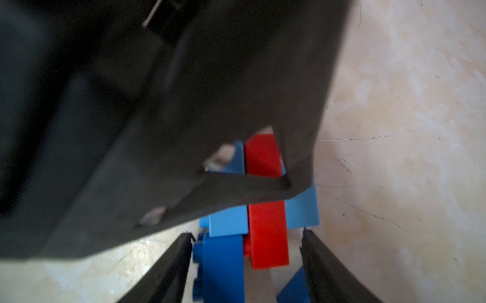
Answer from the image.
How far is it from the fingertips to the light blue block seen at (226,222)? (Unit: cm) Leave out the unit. 2.0
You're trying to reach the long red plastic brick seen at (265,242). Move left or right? right
